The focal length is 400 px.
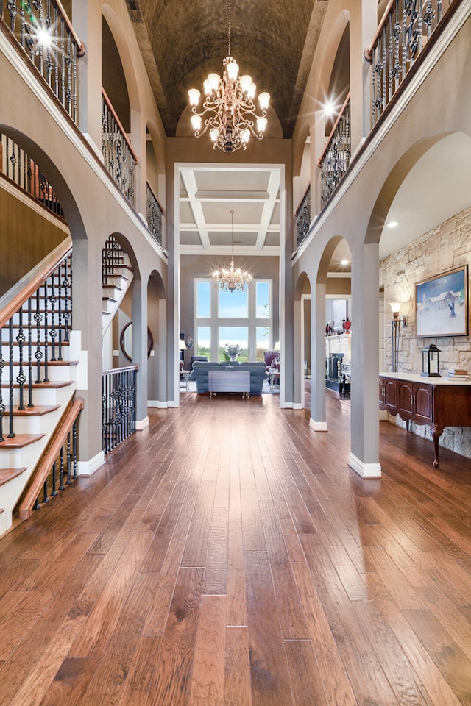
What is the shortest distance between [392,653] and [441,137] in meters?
2.76

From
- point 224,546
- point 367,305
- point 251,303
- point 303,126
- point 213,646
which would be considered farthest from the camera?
point 251,303

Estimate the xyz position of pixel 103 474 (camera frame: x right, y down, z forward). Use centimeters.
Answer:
(-131, 121, 399)

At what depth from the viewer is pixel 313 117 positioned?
6.25 metres

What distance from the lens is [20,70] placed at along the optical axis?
263 centimetres

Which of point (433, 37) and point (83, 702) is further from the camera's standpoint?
point (433, 37)

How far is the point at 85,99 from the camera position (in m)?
3.83

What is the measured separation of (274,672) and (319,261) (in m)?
4.97

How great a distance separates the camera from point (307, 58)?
6.29m

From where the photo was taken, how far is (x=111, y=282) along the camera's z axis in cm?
589

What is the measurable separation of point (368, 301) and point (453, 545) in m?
2.16

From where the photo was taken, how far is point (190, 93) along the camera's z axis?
4.73m

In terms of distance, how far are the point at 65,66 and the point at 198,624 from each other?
4.46 meters

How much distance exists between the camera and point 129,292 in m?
8.89

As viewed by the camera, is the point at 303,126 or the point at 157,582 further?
the point at 303,126

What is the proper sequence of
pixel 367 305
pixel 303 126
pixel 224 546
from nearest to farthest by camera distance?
pixel 224 546
pixel 367 305
pixel 303 126

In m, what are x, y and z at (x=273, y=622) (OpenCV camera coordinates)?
(0.17, 1.22, 1.82)

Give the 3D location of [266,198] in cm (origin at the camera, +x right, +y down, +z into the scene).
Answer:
(78, -384, 1000)

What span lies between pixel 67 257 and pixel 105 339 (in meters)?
5.21

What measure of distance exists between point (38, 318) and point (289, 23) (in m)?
6.26

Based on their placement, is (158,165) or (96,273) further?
(158,165)

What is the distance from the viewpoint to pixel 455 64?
2.16 m

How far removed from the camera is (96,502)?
10.7ft
